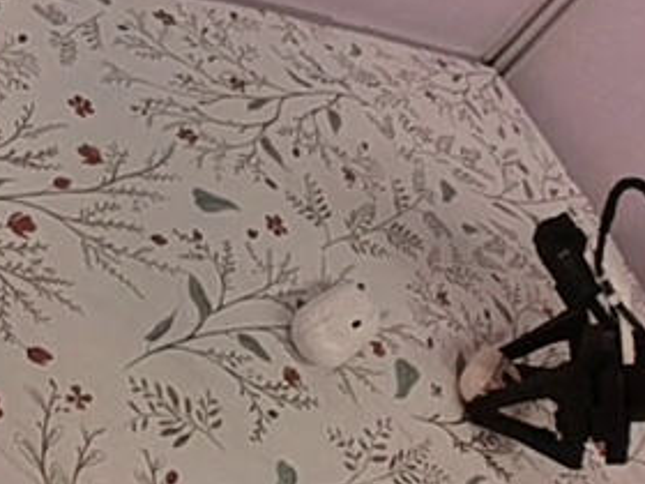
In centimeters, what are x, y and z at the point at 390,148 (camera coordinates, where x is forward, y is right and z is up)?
(64.8, 5.7, 7.7)

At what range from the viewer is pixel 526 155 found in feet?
2.718

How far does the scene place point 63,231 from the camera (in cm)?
38.8

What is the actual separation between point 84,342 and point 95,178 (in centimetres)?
10.8

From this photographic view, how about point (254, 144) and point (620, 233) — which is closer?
point (254, 144)

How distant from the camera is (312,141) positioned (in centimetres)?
58.3

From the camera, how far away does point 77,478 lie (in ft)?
1.024

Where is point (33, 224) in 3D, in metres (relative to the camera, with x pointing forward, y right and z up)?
(0.378, -0.146, 0.009)

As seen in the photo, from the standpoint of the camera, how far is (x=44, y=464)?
1.006ft

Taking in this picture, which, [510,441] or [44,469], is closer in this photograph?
[44,469]

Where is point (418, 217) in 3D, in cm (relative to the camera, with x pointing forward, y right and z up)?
(60.6, 7.4, 1.9)

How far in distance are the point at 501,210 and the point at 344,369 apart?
309 mm

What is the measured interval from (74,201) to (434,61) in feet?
1.725

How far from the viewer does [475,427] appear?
497mm

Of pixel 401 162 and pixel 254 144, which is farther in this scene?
pixel 401 162

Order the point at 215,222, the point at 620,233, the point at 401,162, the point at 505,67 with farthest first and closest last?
1. the point at 505,67
2. the point at 620,233
3. the point at 401,162
4. the point at 215,222

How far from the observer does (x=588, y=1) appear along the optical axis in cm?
90.6

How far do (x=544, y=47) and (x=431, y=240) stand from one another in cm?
47.3

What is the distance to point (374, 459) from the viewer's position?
42.6 cm

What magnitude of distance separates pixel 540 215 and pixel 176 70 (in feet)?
1.296

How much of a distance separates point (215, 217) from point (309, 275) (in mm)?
70

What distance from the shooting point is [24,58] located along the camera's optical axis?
0.446 m

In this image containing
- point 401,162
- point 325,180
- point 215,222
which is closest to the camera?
point 215,222
